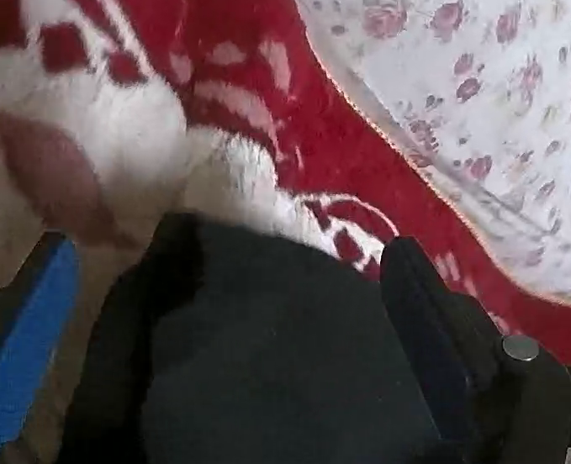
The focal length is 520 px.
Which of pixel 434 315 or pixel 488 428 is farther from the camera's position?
pixel 434 315

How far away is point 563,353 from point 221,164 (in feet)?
2.237

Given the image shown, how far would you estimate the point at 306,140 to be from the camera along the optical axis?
0.290 meters

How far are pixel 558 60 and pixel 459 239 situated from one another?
0.611 ft

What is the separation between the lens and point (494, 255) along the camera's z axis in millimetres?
576

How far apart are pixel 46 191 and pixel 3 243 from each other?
2.3 cm

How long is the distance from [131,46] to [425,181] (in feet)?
1.029

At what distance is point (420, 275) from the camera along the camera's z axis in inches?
4.12

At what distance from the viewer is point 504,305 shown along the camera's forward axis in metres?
0.568

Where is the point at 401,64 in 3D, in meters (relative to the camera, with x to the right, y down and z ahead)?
(0.084, -0.115, 0.346)

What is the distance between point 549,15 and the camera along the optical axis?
0.352 meters

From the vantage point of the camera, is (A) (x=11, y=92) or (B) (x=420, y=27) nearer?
(A) (x=11, y=92)

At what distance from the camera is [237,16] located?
0.244 metres

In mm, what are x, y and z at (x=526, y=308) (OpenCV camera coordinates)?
(324, 116, 647)

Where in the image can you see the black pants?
(269, 409)

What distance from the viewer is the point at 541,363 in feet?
0.258

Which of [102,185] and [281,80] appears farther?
[281,80]

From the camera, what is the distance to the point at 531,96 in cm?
40.2
